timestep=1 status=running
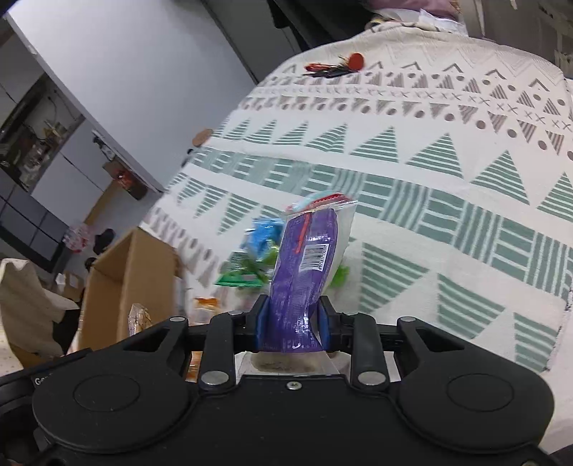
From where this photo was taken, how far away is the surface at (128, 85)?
103.4 cm.
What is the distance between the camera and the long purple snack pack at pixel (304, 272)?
13.6 cm.
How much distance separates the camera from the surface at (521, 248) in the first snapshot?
18.3 cm.
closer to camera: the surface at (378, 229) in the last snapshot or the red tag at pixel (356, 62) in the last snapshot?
The surface at (378, 229) in the last snapshot.
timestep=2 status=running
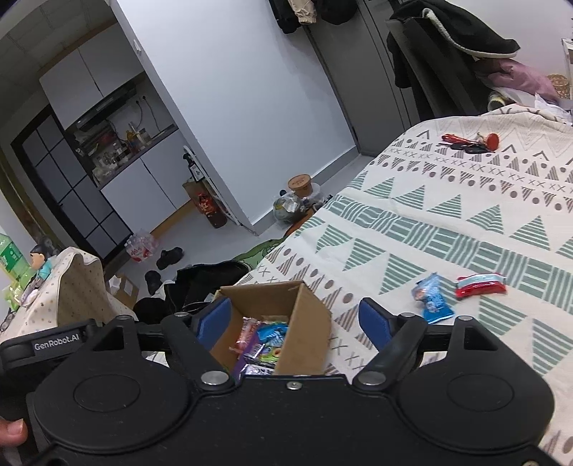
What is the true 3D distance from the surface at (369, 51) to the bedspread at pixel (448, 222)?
121.1 cm.
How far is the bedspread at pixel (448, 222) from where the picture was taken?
38.8 cm.
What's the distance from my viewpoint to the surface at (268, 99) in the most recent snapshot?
135.4 cm.
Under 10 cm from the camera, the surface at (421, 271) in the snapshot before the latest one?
No.
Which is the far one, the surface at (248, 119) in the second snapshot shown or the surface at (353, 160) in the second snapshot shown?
The surface at (353, 160) in the second snapshot shown.
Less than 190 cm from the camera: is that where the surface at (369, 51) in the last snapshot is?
Yes.
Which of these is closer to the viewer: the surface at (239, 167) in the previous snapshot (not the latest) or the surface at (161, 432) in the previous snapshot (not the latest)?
The surface at (161, 432) in the previous snapshot (not the latest).
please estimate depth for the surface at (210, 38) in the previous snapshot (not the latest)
123.9 cm.
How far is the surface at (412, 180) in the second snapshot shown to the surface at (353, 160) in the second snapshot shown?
133.1 cm.
